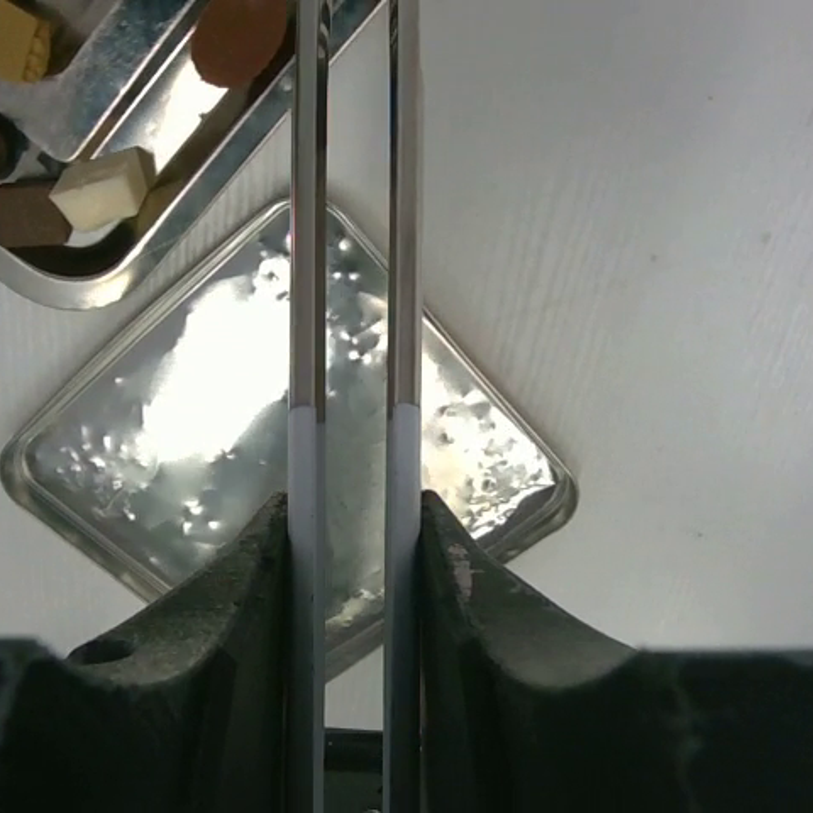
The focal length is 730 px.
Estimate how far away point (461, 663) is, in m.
0.07
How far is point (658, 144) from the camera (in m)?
0.26
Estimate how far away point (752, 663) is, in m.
0.03
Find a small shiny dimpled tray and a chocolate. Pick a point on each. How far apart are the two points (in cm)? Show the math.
Small shiny dimpled tray: at (141, 464), depth: about 31.1 cm
Chocolate: at (27, 221), depth: about 24.7 cm
Gap in the image plane: about 9.0 cm
Depth gap = 31.1 - 24.7 = 6.4 cm
Total distance = sqrt(gap in the image plane^2 + depth gap^2) = sqrt(9.0^2 + 6.4^2) = 11.0 cm
